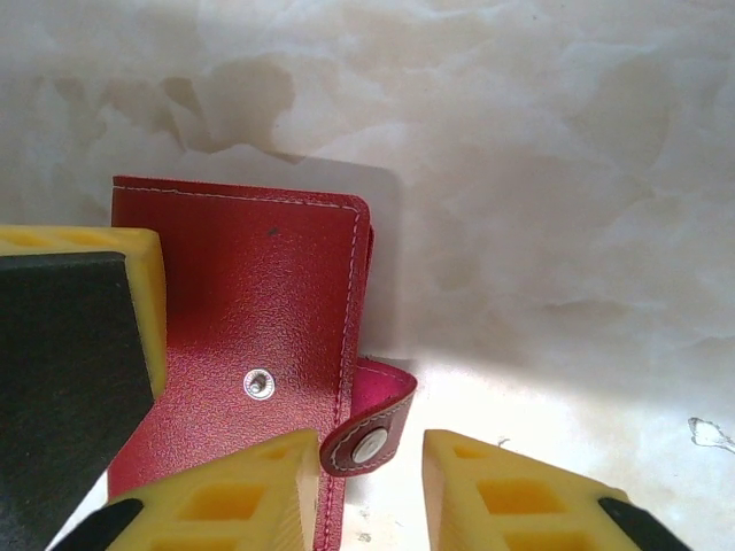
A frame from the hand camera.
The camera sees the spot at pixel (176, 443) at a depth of 13.0cm.
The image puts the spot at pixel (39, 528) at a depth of 7.7cm.
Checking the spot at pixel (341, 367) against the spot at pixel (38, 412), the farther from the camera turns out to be the spot at pixel (341, 367).
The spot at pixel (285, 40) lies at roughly 12.3cm from the camera.
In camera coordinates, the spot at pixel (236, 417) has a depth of 12.4cm.
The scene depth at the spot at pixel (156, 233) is 11.8cm.
